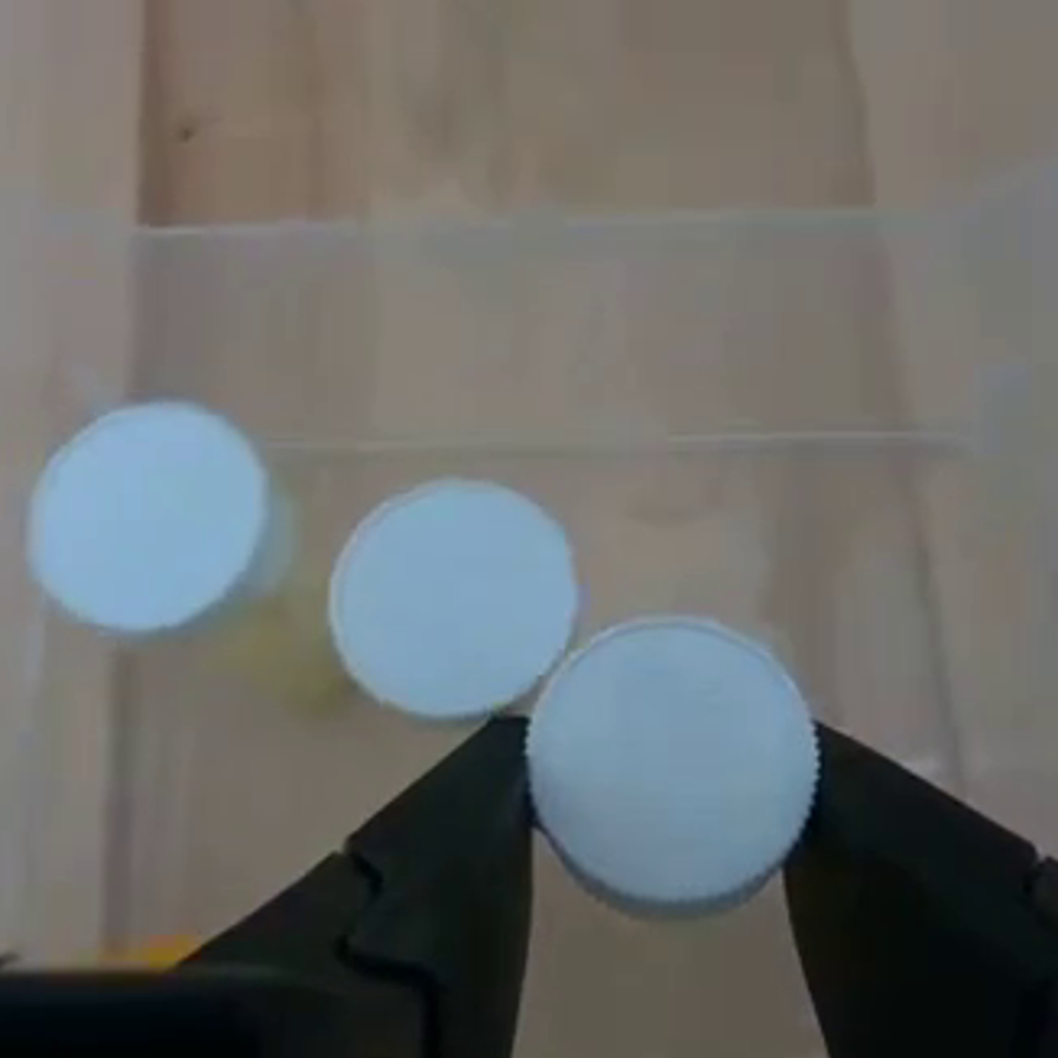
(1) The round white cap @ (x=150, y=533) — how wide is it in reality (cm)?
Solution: 2.6 centimetres
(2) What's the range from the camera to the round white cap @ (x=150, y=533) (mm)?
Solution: 113 millimetres
